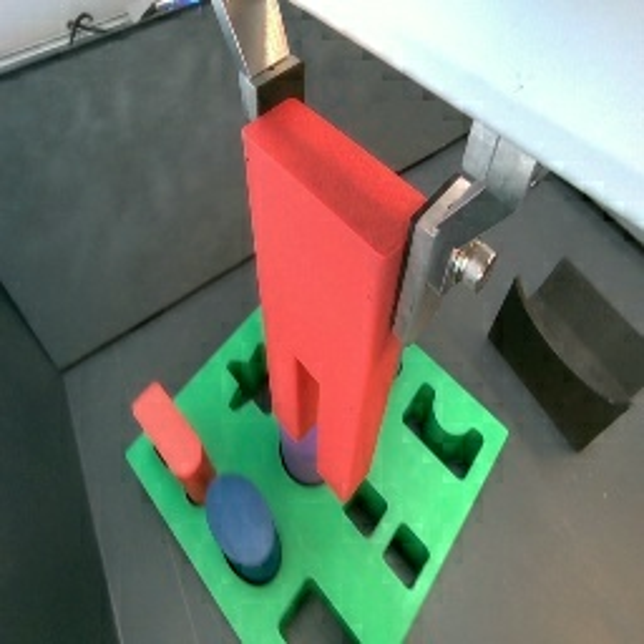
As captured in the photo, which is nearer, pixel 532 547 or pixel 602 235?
pixel 532 547

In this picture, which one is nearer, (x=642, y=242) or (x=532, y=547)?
(x=532, y=547)

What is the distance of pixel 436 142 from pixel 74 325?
48.8cm

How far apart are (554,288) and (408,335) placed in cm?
38.3

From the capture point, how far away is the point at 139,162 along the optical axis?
41.6 centimetres

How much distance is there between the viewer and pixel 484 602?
1.053ft

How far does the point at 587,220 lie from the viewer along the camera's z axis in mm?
504

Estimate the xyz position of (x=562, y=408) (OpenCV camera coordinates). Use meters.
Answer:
(0.235, 0.060, 0.370)

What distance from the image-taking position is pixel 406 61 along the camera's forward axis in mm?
79

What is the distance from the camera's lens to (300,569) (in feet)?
0.95

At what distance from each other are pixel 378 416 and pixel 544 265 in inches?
15.03

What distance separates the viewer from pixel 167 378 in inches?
16.24

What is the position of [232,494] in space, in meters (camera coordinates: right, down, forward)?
(-0.055, 0.085, 0.263)

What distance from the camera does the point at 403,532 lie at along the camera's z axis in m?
0.31

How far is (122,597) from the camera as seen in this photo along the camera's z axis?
325 mm

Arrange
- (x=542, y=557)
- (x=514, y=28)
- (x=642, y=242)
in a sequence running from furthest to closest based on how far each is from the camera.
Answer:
(x=642, y=242) → (x=542, y=557) → (x=514, y=28)

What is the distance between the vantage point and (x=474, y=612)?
1.042ft

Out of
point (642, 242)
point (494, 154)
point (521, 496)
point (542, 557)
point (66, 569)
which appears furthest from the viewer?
point (642, 242)

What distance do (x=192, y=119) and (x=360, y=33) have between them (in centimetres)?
39.7

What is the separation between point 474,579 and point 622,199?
0.33 metres

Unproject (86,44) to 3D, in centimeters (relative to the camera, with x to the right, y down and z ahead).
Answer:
(-22.6, -20.9, 38.8)

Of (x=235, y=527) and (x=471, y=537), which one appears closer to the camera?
(x=235, y=527)

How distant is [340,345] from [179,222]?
34.2 centimetres
